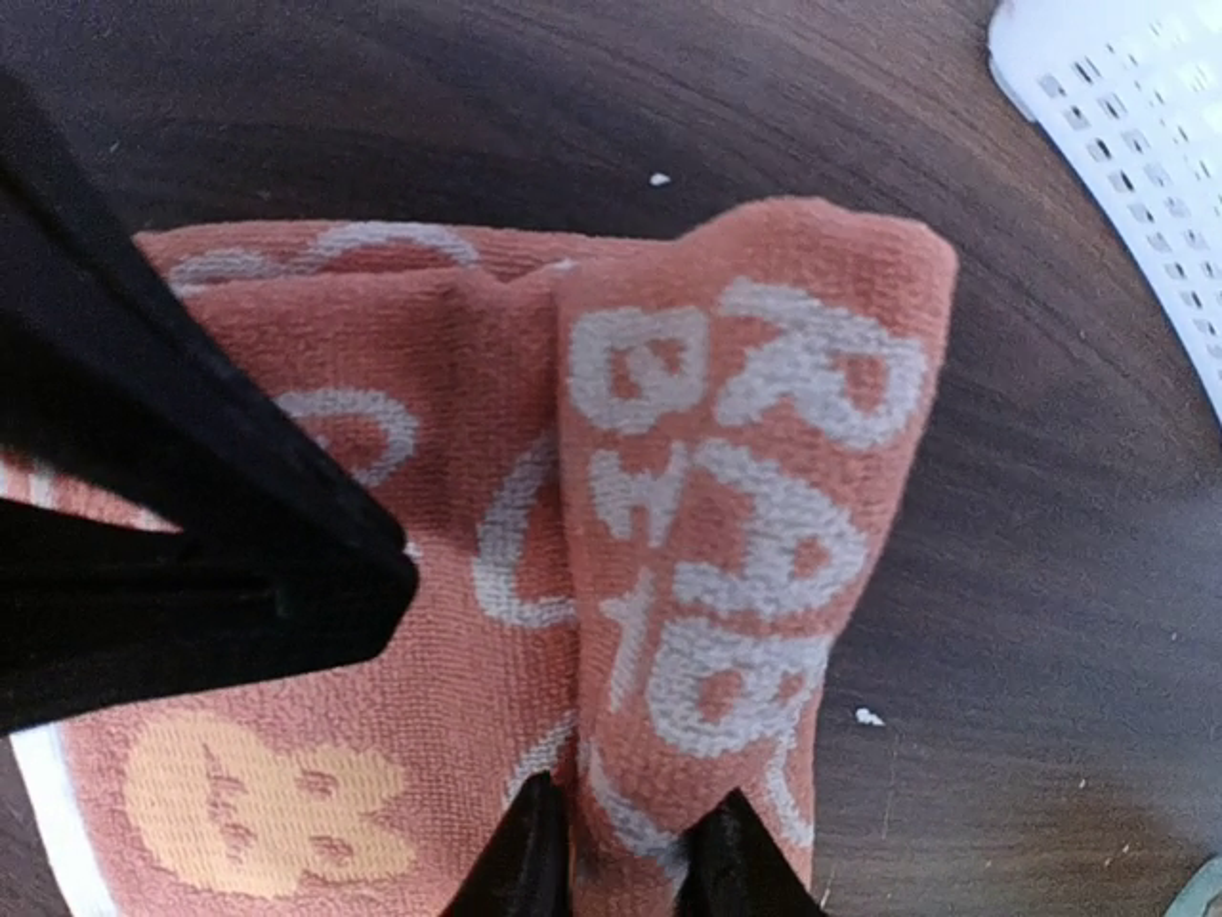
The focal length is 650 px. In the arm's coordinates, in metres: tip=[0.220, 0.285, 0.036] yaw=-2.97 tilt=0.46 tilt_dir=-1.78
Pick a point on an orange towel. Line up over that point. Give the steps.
Orange towel: pixel (638, 447)
Spot straight below the gripper: (631, 801)
Gap right in the image ≈ 0.000 m
Gap up in the image ≈ 0.055 m
Image right, in the arm's axes = (cos(yaw), sin(yaw)) = (cos(-2.97), sin(-2.97)) = (-0.985, -0.171)
Image up, in the arm's axes = (-sin(yaw), cos(yaw)) = (0.171, -0.985)
Move = gap right × image right + gap up × image up = 0.000 × (-0.985, -0.171) + 0.055 × (0.171, -0.985) = (0.009, -0.054) m
New position = tip + move = (0.220, 0.285) + (0.009, -0.054) = (0.229, 0.231) m
Length of the move = √(0.009² + (-0.054)²) = 0.055 m
Lined up before the move (within 0.02 m)? 0.055 ≥ 0.02, so no
